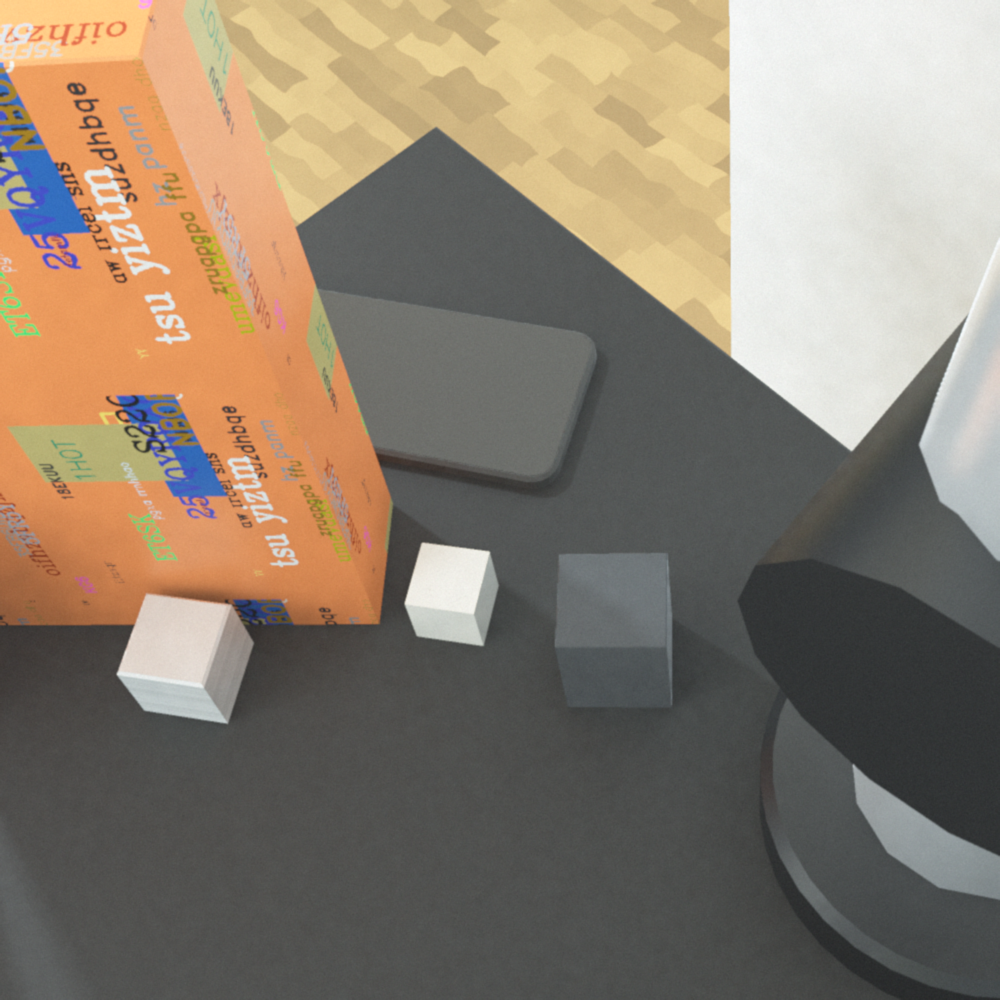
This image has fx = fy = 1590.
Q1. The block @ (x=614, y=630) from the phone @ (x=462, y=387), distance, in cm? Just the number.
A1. 15.5

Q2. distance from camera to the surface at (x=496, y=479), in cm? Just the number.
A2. 63.0

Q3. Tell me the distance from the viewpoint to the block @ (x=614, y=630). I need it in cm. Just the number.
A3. 53.7

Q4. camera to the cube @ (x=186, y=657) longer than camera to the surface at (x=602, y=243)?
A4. No.

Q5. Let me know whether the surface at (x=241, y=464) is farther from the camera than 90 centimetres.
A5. No.

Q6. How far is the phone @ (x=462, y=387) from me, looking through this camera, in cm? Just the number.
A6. 65.0

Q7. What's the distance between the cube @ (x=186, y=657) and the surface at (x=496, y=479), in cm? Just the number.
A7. 14.2

